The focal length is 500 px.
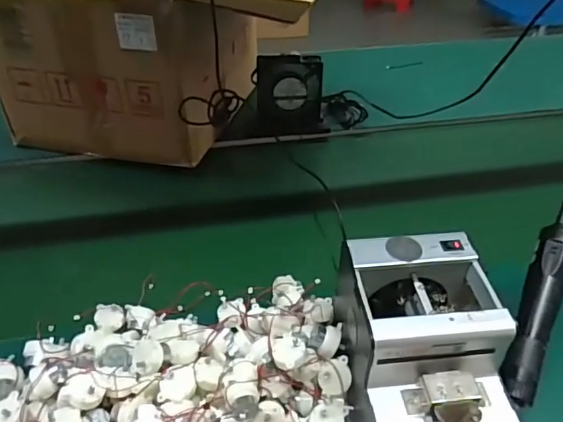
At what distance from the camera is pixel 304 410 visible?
0.49 m

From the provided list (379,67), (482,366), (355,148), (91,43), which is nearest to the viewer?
(482,366)

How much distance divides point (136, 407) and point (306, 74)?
639 mm

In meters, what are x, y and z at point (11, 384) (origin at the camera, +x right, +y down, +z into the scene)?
(-0.263, 0.168, 0.492)

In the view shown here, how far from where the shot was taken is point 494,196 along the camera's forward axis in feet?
2.67

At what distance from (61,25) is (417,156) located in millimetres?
640

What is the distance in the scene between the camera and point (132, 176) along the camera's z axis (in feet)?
3.09

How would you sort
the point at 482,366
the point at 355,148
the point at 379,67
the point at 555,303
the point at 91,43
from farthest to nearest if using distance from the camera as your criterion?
the point at 379,67 > the point at 355,148 > the point at 91,43 > the point at 555,303 > the point at 482,366

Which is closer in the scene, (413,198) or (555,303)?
(555,303)

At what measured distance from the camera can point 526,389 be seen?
0.49 meters

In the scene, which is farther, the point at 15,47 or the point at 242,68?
the point at 242,68

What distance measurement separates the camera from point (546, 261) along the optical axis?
1.759 ft

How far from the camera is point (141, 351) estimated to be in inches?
18.90

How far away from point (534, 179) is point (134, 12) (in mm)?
638

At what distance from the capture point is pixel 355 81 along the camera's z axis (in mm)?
1233

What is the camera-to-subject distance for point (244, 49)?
3.252 ft

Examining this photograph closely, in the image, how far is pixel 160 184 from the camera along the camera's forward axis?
944 mm

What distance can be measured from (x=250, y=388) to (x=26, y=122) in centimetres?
66.4

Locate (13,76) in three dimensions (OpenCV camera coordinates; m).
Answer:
(-0.436, -0.219, 0.824)

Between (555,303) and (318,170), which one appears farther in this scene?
(318,170)

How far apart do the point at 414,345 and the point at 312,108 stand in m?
0.60

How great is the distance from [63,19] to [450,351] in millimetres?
690

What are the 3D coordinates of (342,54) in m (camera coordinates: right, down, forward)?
(0.148, -0.382, 1.227)
